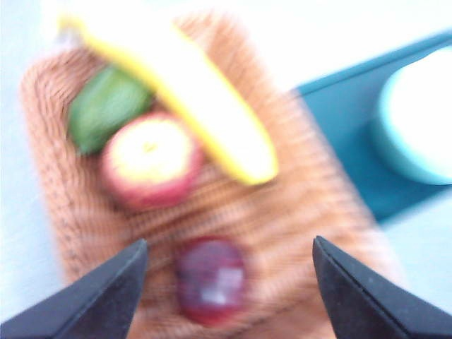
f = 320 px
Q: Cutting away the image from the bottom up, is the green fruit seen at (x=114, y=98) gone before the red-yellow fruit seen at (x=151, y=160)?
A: no
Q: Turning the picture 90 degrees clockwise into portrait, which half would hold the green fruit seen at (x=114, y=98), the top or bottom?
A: top
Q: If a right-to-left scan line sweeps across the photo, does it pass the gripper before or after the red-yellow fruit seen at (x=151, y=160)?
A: before
